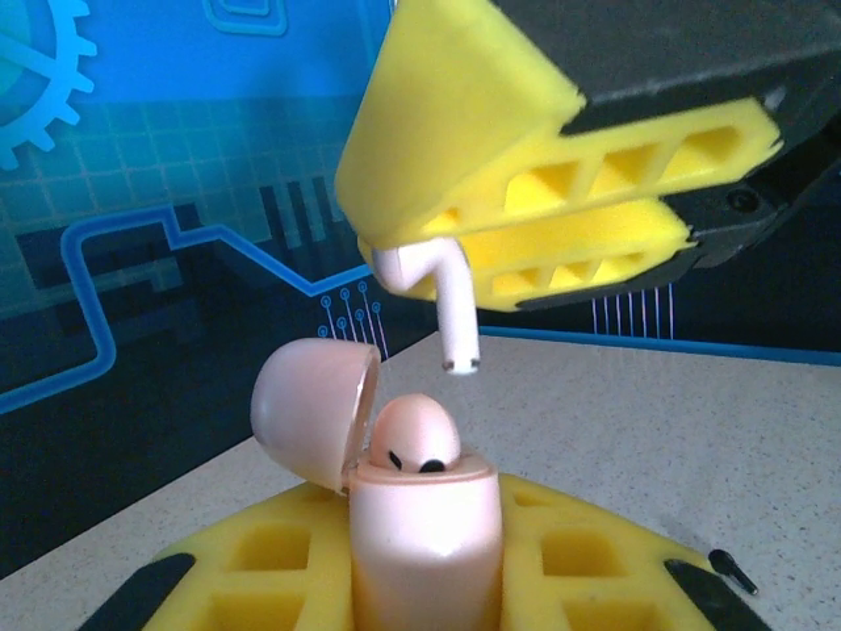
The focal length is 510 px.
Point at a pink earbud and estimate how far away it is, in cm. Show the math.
Pixel: (415, 439)
Endpoints: (375, 425), (459, 441)
Apparent span = sqrt((459 - 375)^2 + (441 - 425)^2) = 86 px
True span: about 1.1 cm
Distance from the camera = focal length * true span / apparent span = 510 * 1.1 / 86 = 6.5 cm
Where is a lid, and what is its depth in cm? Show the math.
Pixel: (317, 384)
Endpoints: (294, 472), (327, 339)
Apparent span = sqrt((327 - 294)^2 + (472 - 339)^2) = 137 px
True span: about 1.9 cm
Distance from the camera = focal length * true span / apparent span = 510 * 1.9 / 137 = 7.1 cm
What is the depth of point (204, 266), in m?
0.596
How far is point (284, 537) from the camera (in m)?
0.066
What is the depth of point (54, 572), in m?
0.452
